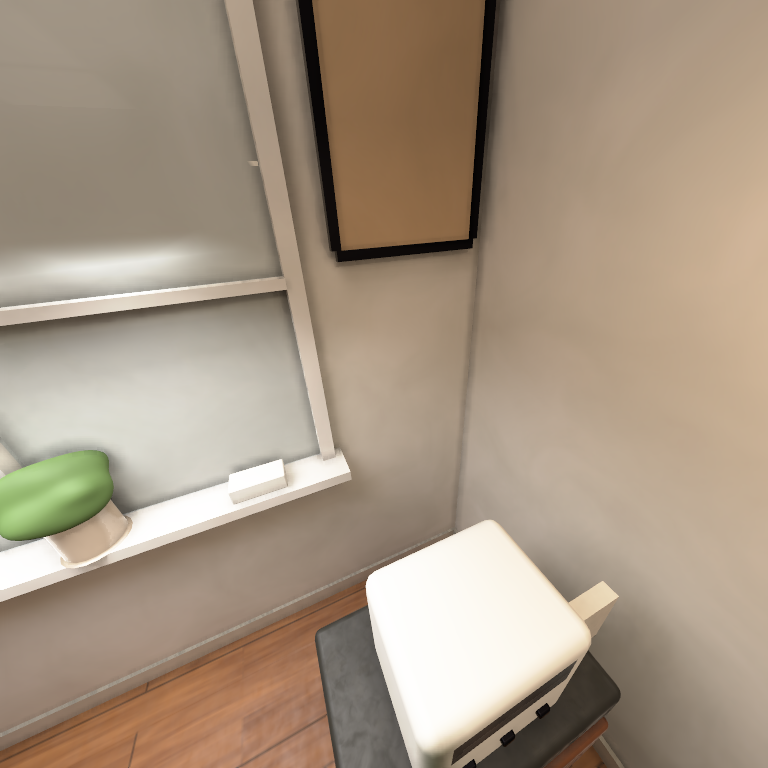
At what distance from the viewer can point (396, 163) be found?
2.669 feet

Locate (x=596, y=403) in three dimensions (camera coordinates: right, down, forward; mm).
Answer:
(577, 53, 789)

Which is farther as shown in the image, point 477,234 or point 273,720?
point 273,720

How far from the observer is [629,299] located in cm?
66.1

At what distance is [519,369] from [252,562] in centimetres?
137.2

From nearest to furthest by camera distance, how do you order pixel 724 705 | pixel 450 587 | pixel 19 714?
pixel 450 587, pixel 724 705, pixel 19 714

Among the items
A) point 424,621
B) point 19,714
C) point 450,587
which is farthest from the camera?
point 19,714

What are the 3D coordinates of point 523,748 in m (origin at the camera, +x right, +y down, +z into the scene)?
(0.291, 0.761, 0.607)

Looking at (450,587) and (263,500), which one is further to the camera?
(263,500)

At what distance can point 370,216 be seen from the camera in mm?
845

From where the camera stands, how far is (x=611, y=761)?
101.7 cm

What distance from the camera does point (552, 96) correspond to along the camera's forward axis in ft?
2.337

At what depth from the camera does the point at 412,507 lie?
61.41 inches

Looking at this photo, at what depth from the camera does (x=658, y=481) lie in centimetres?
69.3

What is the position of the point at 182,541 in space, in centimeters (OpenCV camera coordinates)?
(-76.2, 59.6, 110.0)

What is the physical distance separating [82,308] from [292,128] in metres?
0.658

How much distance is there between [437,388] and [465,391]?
162 mm

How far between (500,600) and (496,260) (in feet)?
3.160

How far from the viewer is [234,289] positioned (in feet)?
2.521

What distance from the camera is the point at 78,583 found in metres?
1.010

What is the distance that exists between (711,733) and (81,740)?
2163mm

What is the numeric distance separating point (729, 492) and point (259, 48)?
132.0 cm

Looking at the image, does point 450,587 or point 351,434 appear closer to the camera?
point 450,587
